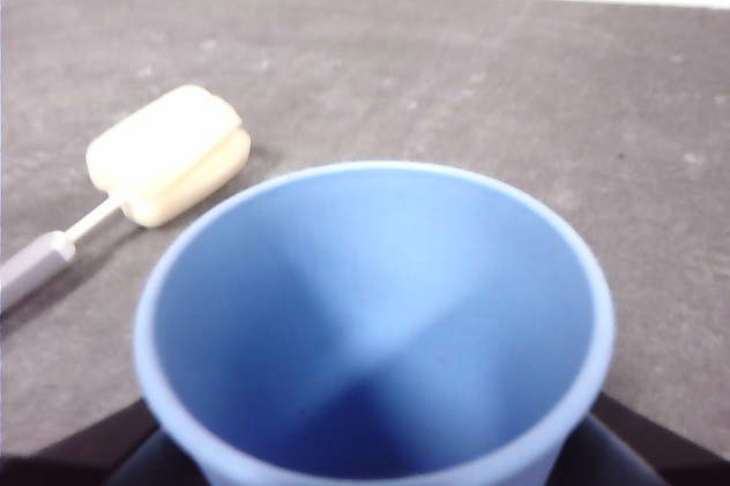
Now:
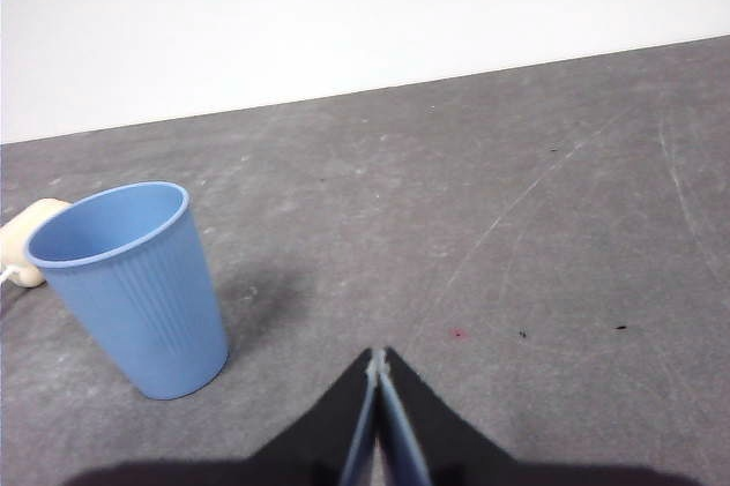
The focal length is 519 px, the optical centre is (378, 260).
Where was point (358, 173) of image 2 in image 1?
[691, 163]
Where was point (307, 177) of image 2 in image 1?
[590, 143]
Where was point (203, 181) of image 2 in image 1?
[413, 104]
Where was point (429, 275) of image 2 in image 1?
out of view
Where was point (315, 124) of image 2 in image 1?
[588, 44]
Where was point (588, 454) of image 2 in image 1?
out of view
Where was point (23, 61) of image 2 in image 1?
out of view
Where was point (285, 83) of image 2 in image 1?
out of view
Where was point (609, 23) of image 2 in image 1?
out of view
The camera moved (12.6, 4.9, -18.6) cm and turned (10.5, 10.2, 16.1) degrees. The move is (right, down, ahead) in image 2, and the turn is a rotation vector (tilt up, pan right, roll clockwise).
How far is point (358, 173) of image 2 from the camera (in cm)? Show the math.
Same point in image 1: (691, 163)
Lens distortion: small
With the camera's turn undone = (691, 163) rotated by (-10.5, -10.2, -16.1) degrees = (549, 200)
Parallax in x = 549 - 358 = 191 px
Pixels from centre = 549 - 378 = 171 px
Depth = (focal length × move right - pixels from centre × move ahead) / parallax = (519 × 12.6 - 171 × (-18.6)) / 191 = (6539.4 - (-3180.6)) / 191 = 9720 / 191 = 50.9 cm
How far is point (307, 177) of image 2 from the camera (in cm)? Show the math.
Same point in image 1: (590, 143)
Lens distortion: small
With the camera's turn undone = (590, 143) rotated by (-10.5, -10.2, -16.1) degrees = (461, 205)
Parallax in x = 461 - 307 = 154 px
Pixels from centre = 461 - 378 = 83 px
Depth = (focal length × move right - pixels from centre × move ahead) / parallax = (519 × 12.6 - 83 × (-18.6)) / 154 = (6539.4 - (-1543.8)) / 154 = 8083.2 / 154 = 52.5 cm
